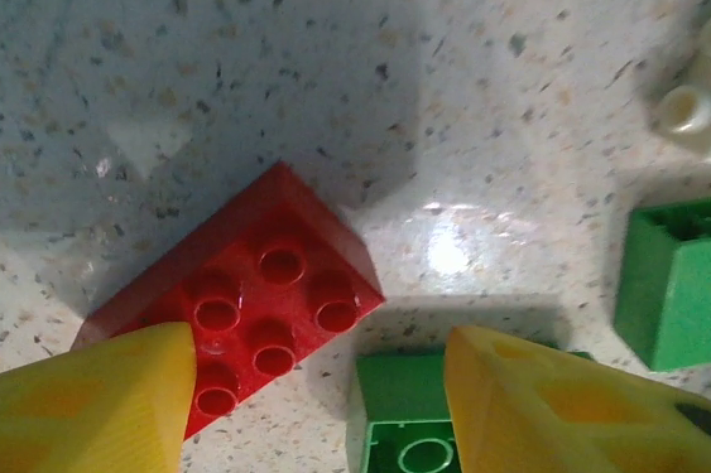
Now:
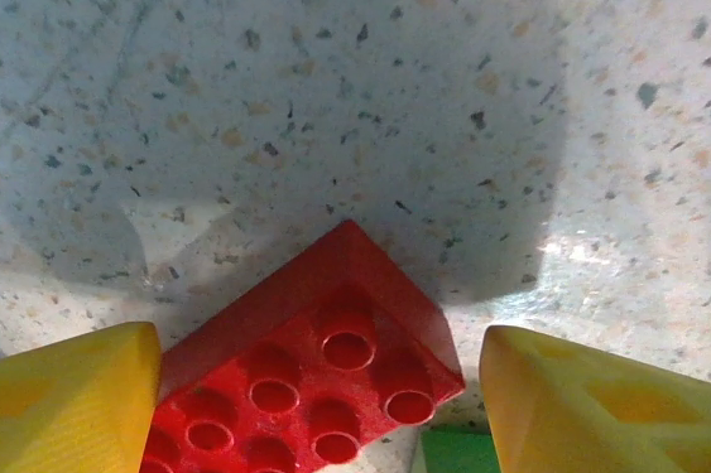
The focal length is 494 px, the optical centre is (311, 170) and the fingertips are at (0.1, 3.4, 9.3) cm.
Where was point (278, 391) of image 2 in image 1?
[220, 312]
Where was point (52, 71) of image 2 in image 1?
out of view
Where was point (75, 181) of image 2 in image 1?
[17, 147]
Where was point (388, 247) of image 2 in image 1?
[314, 189]
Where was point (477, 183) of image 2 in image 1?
[387, 128]
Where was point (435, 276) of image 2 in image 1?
[356, 213]
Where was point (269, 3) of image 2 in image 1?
out of view
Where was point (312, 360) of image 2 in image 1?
[251, 279]
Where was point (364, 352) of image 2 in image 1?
[296, 267]
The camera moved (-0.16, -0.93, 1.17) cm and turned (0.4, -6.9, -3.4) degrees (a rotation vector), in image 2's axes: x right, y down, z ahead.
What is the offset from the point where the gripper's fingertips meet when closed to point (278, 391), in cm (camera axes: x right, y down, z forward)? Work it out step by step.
Same point in image 1: (220, 312)
Lens distortion: small
Corrected for the turn = (220, 312) rotated by (-0.4, 6.9, 3.4) degrees = (272, 310)
Shift in y = 310 - 391 = -81 px
Pixels from centre = 310 - 170 = 140 px
Depth = (focal length × move down - pixels from centre × move ahead) / shift = (494 × (-0.93) - 140 × 1.17) / (-81) = (-459.42 - 163.8) / (-81) = -623.22 / (-81) = 7.7 cm
Right of the camera = (x - centre x) × depth / focal length = (278 - 311) × 7.7 / 494 = -0.5 cm
Down from the camera = (y - centre y) × depth / focal length = (391 - 170) × 7.7 / 494 = 3.4 cm
Offset = (right, down, depth) - fingertips = (-0.5, 3.4, 7.7) - (0.1, 3.4, 9.3) = (-0.6, 0.0, -1.6) cm
Would closing now pinch that exact spot? yes
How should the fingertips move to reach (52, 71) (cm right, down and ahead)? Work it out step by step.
Same point in image 1: out of view, so can't triangulate
Depth ≈ 8.5 cm
Right of the camera = (x - centre x) × depth / focal length = (52 - 311) × 8.5 / 494 = -4.5 cm
Down from the camera = (y - centre y) × depth / focal length = (71 - 170) × 8.5 / 494 = -1.7 cm
Offset = (right, down, depth) - fingertips = (-4.5, -1.7, 8.5) - (0.1, 3.4, 9.3) = (-4.6, -5.1, -0.8) cm
Would closing now pinch that exact spot? no
